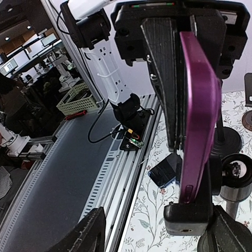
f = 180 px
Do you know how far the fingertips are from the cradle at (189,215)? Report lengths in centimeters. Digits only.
2.4
